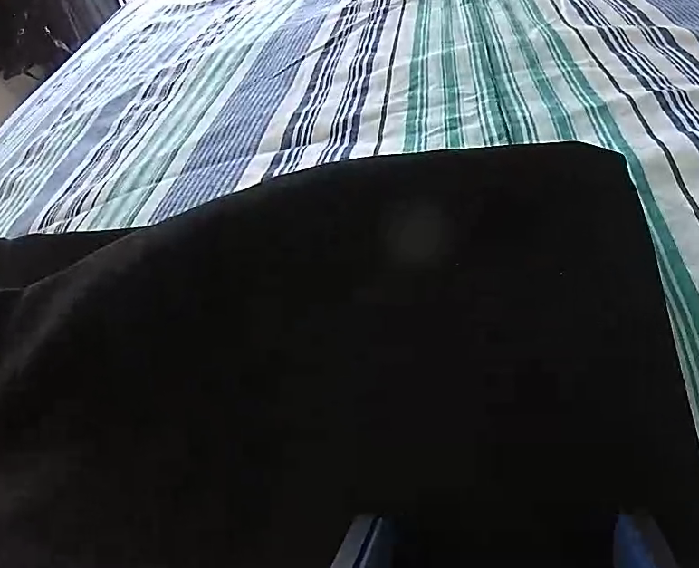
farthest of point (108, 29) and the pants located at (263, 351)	point (108, 29)
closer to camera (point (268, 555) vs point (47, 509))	point (268, 555)
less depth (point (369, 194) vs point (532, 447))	point (532, 447)
